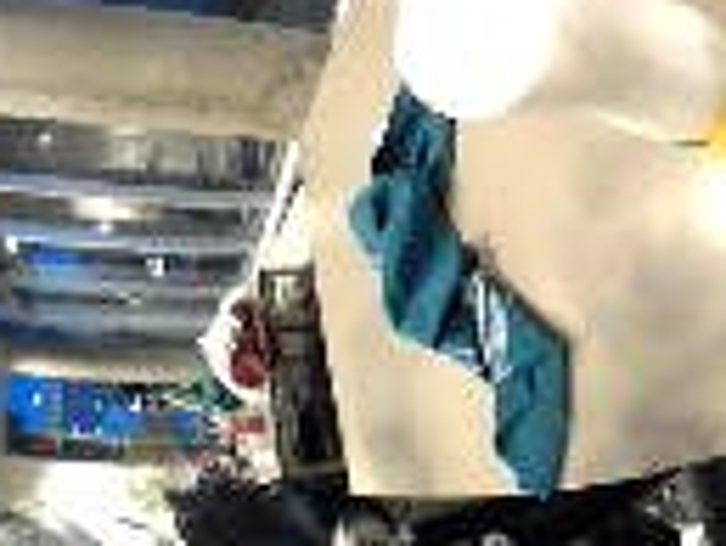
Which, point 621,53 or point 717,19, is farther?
point 717,19

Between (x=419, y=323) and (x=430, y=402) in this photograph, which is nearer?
(x=419, y=323)

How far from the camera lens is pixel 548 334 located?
0.383 metres

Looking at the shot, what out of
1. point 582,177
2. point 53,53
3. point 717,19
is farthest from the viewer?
point 53,53

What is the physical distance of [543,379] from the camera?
15.48 inches

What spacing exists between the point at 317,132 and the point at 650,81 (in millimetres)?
1055

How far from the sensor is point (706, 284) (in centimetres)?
24.7

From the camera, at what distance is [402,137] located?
58.2 centimetres

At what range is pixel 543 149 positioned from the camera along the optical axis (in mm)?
377

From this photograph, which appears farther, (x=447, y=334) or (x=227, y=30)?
(x=227, y=30)

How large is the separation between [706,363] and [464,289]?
25.4cm

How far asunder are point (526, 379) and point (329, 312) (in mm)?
653

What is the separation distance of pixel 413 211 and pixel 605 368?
0.887 feet

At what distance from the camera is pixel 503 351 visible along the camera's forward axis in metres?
0.408

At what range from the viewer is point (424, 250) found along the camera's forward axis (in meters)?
0.522

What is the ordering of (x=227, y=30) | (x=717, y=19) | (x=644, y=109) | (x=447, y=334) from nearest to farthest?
1. (x=644, y=109)
2. (x=717, y=19)
3. (x=447, y=334)
4. (x=227, y=30)

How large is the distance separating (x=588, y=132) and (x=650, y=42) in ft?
0.886

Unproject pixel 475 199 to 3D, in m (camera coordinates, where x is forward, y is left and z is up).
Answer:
(0.486, -0.132, 0.081)

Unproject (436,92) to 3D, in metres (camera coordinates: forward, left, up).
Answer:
(0.093, -0.018, 0.042)

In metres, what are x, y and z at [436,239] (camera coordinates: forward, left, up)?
(0.526, -0.090, 0.039)

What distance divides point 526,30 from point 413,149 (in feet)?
1.710

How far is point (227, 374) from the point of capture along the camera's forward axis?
2018 mm

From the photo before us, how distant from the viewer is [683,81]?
0.098 m
